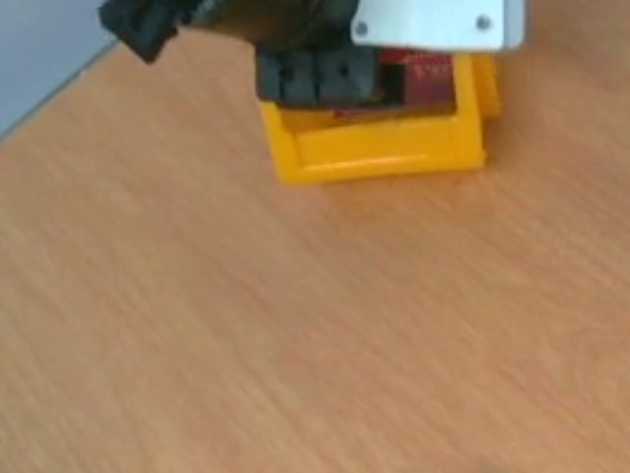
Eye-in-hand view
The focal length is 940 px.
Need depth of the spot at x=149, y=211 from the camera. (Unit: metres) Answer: approximately 0.609 metres
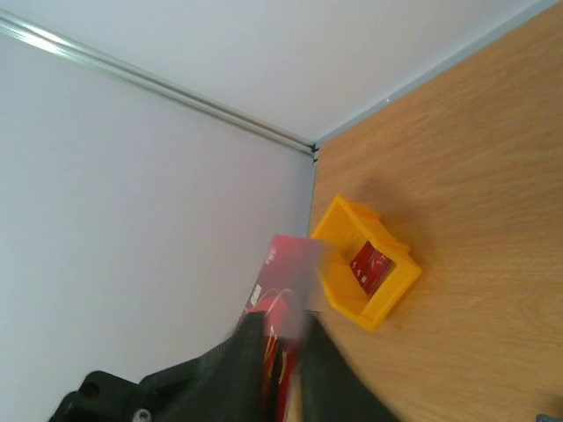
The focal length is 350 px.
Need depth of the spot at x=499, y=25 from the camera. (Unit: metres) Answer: approximately 0.483 metres
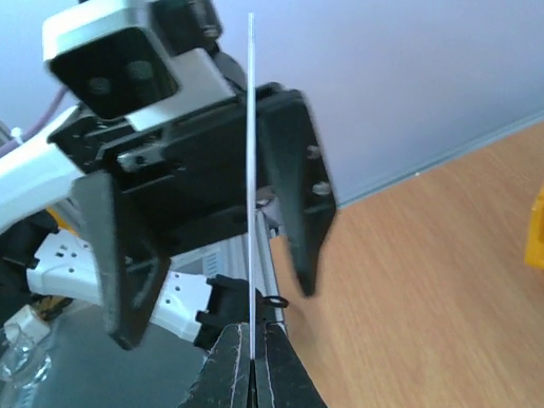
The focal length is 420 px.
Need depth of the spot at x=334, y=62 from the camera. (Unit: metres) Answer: approximately 0.643 metres
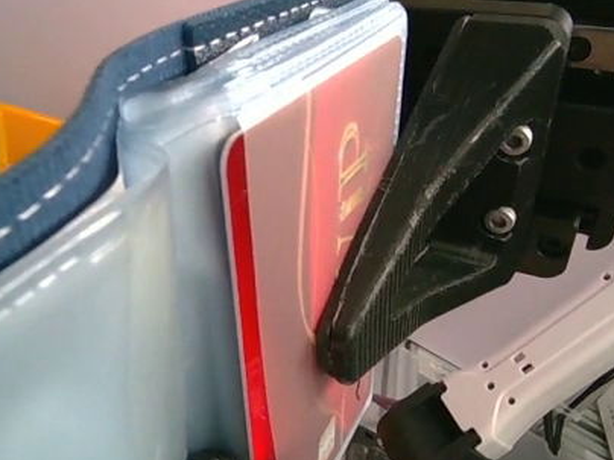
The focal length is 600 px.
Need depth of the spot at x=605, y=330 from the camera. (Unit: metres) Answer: approximately 0.421 metres
